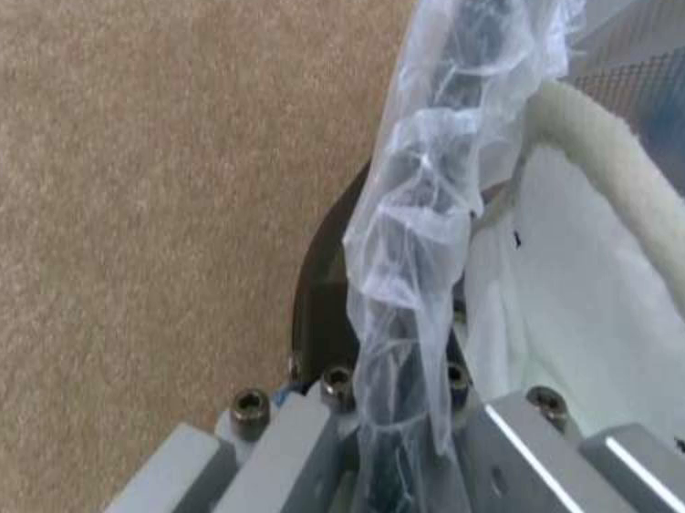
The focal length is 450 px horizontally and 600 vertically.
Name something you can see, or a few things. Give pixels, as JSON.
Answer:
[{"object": "slipper", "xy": [607, 309]}]

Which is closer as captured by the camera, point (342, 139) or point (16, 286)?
point (16, 286)

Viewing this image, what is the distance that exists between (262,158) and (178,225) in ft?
0.300

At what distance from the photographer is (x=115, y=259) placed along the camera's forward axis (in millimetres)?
369

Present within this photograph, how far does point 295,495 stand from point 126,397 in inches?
12.88

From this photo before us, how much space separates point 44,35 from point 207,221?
0.661ft

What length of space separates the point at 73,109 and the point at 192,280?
0.528 feet

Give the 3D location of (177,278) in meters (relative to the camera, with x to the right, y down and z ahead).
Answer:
(-0.143, 0.014, 0.378)

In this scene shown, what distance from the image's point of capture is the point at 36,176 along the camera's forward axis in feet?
1.214

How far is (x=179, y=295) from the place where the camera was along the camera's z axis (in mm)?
376

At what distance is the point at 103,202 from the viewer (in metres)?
0.378

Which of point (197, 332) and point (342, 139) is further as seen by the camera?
point (342, 139)

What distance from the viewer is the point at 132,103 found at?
0.404 metres

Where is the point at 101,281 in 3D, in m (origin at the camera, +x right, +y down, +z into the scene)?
(-0.203, 0.016, 0.363)

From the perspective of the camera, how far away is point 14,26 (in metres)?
0.394

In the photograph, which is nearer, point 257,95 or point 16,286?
point 16,286

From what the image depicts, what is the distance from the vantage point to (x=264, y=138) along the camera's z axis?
0.427 m

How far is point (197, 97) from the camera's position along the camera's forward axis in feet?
1.381
